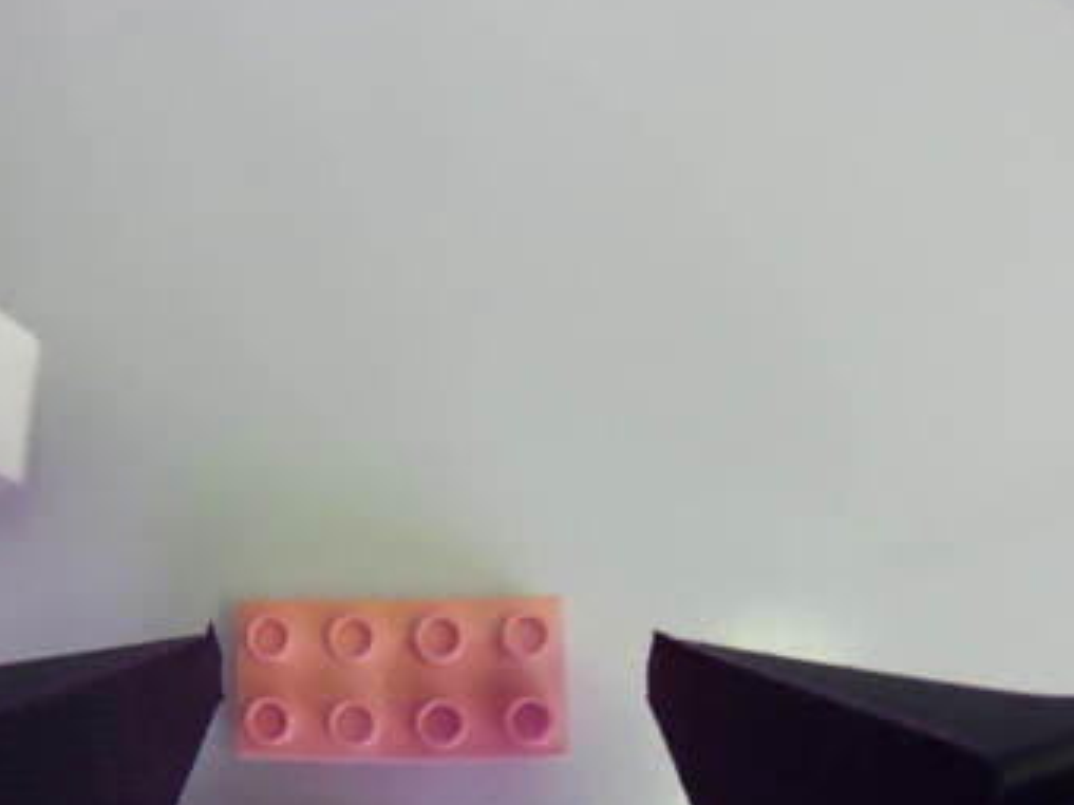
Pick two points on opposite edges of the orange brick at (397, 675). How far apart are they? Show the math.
True span ≈ 3.1 cm
Edges: (397, 601), (399, 763)
Span in the image = sqrt((399 - 397)^2 + (763 - 601)^2) = 162 px
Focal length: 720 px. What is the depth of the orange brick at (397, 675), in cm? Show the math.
Depth = focal length * true span / span in the image = 720 * 3.1 / 162 = 13.8 cm
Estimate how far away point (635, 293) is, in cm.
17.6
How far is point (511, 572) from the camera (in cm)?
15.4
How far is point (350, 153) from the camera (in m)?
0.19
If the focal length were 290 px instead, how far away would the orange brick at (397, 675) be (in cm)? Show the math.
Depth = focal length * true span / span in the image = 290 * 3.1 / 162 = 5.5 cm
